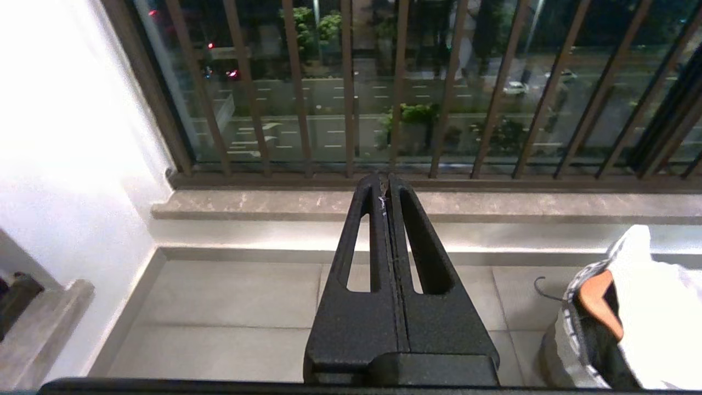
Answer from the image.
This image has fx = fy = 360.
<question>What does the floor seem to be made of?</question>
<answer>Pale tiles</answer>
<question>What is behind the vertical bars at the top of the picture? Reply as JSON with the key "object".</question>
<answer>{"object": "window"}</answer>
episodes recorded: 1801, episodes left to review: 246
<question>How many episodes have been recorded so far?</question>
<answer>1801 episodes</answer>
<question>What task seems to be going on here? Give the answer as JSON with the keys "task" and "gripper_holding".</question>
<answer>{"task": "unclear, the gripper is closed and not visibly handling anything", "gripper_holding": null}</answer>
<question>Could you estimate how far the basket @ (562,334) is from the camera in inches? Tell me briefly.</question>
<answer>I'd say 30.2 inches.</answer>
